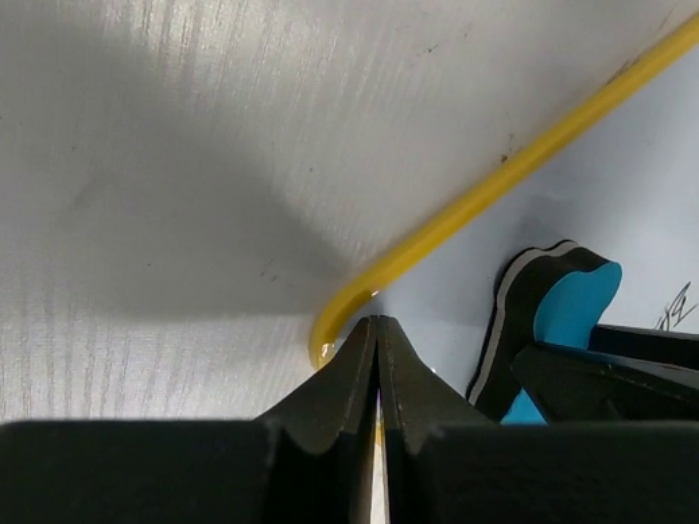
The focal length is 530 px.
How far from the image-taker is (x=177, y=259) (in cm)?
11.9

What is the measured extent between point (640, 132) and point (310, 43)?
0.122 meters

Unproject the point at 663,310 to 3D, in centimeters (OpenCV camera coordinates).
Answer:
(14.8, 2.3, 24.0)

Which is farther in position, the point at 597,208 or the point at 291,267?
the point at 597,208

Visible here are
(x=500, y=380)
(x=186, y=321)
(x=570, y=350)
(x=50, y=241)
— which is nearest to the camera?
(x=50, y=241)

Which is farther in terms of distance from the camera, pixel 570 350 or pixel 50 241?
pixel 570 350

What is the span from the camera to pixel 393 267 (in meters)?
0.148

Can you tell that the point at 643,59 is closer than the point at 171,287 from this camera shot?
No

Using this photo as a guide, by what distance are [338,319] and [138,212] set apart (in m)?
0.060

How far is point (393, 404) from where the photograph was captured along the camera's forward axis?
3.31 inches

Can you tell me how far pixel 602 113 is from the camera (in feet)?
0.521

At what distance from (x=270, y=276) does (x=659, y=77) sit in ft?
0.453

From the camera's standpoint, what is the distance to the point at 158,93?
0.102 metres

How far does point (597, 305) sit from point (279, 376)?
0.106m

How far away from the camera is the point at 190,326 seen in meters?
0.128

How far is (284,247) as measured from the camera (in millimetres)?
130

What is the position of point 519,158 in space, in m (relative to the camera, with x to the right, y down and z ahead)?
(0.050, -0.030, 0.152)

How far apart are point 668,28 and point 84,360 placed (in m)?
0.186

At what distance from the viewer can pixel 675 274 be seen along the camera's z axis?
22.9 cm

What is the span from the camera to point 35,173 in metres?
0.099

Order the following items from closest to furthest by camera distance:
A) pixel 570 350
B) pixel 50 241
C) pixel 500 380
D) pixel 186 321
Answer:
pixel 50 241
pixel 186 321
pixel 570 350
pixel 500 380

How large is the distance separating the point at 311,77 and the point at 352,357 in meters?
0.060

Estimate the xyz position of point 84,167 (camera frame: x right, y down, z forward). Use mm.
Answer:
(-50, -18, 102)
